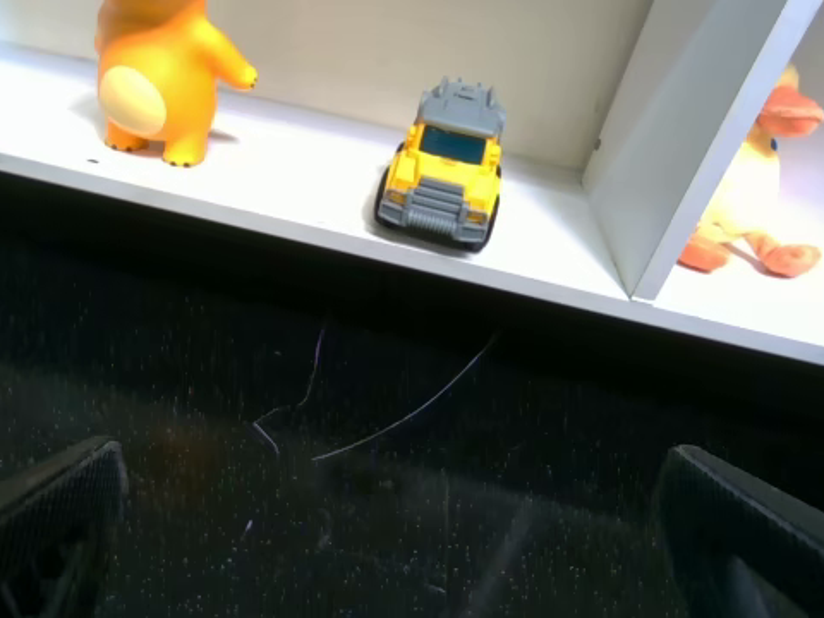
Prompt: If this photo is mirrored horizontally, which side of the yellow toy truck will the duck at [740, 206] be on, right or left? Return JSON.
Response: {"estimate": "left"}

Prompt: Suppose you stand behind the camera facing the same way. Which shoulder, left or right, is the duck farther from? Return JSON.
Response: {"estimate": "left"}

